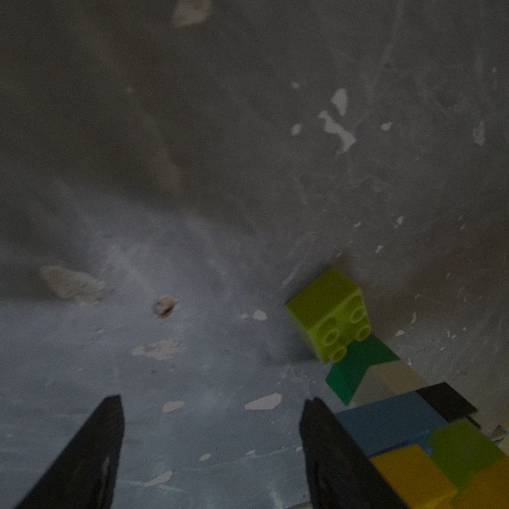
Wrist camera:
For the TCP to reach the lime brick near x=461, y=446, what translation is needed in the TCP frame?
11.9 cm right, 6.2 cm down, 3.1 cm forward

